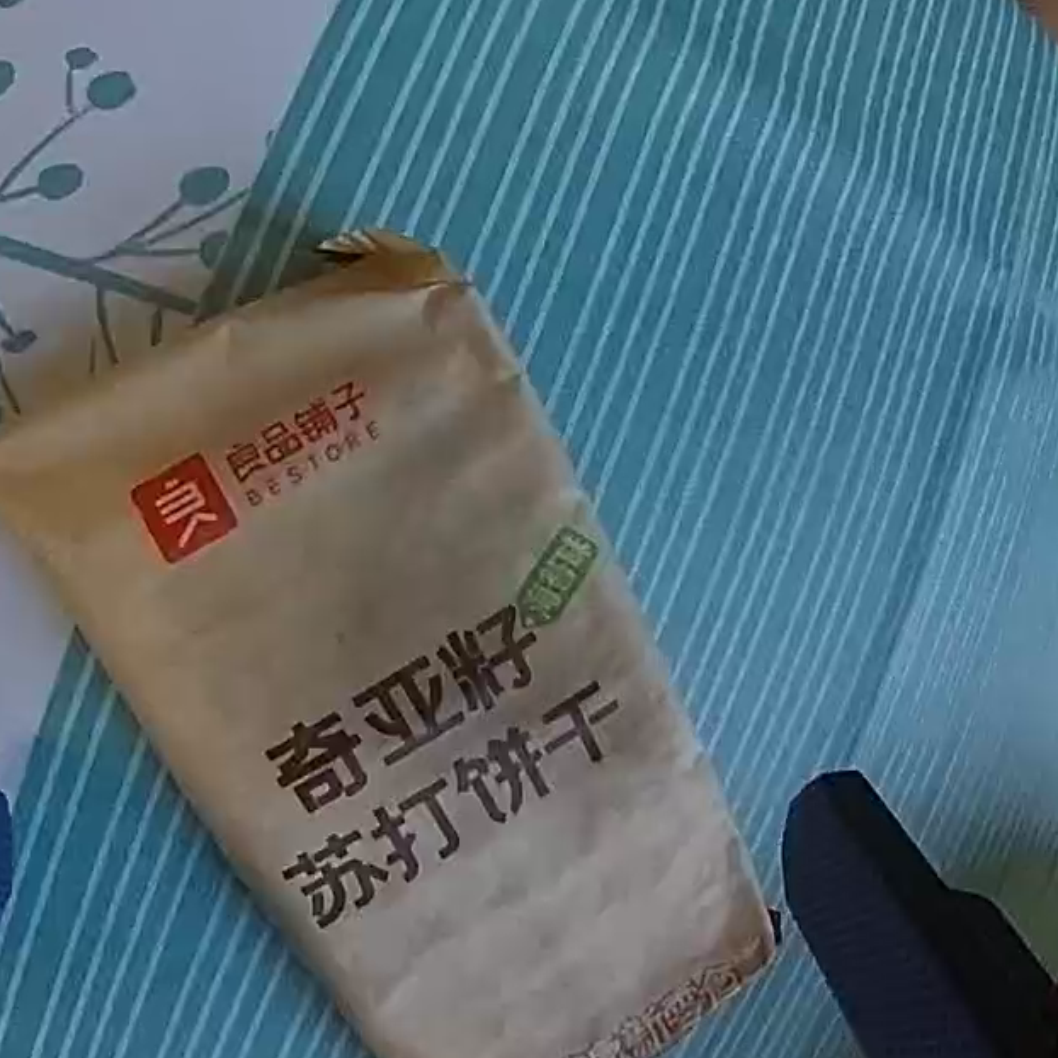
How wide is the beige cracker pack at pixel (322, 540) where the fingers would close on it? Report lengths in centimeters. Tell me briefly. The real-world width of the beige cracker pack at pixel (322, 540) is close to 5.7cm.
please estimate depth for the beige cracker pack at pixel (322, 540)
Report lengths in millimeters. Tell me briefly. The camera sees the beige cracker pack at pixel (322, 540) at a depth of 116mm.
